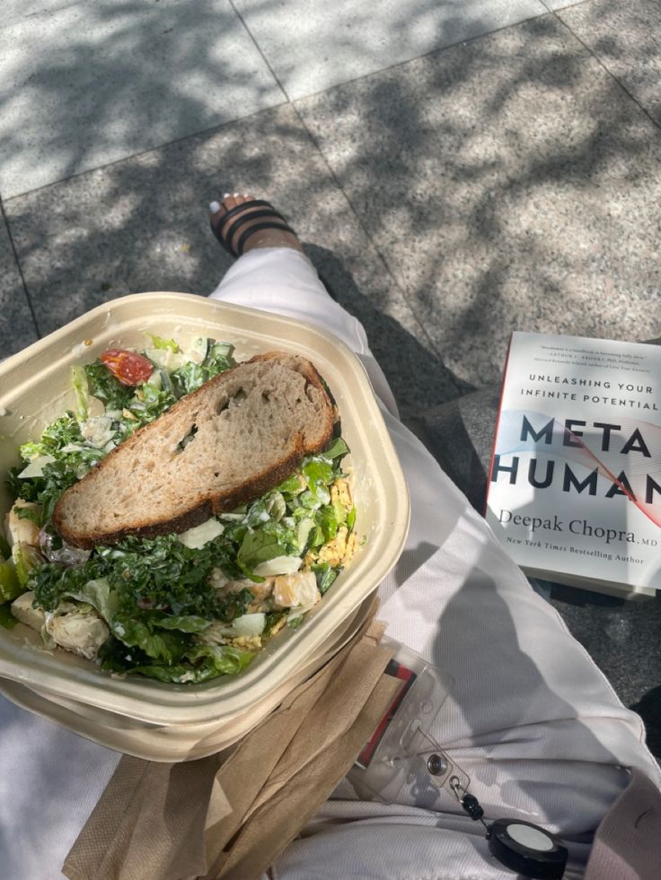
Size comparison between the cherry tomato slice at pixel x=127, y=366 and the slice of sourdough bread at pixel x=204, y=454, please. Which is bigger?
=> The slice of sourdough bread.
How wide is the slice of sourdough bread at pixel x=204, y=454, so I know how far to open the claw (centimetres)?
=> 5 cm.
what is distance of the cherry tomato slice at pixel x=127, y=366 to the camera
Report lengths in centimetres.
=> 45 cm.
